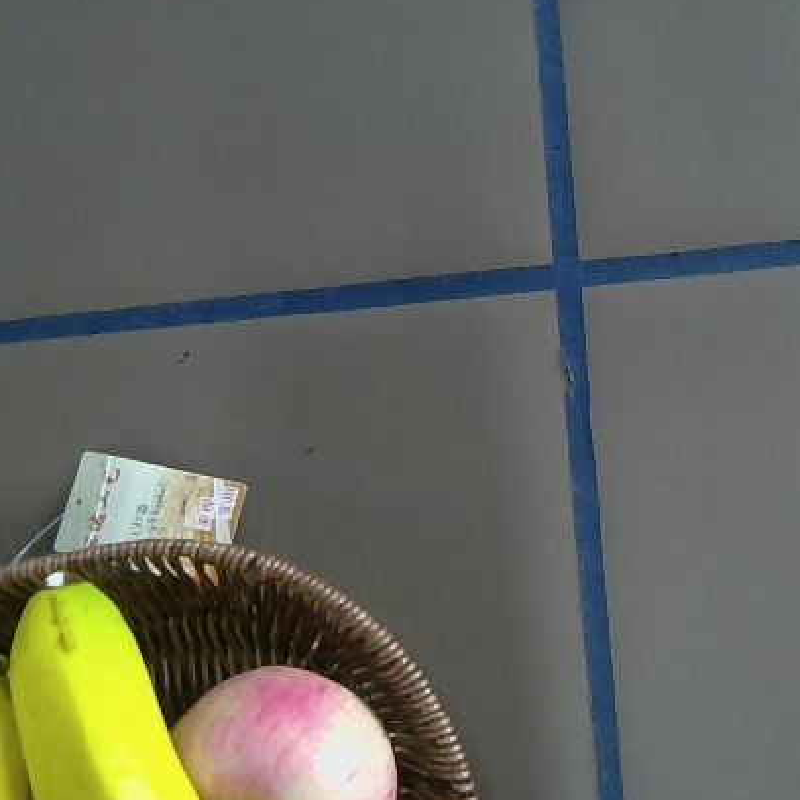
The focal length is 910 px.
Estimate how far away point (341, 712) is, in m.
0.30
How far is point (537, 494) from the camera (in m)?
0.36
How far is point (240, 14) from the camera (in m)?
0.37
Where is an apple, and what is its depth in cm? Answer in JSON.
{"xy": [282, 761], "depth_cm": 28.7}
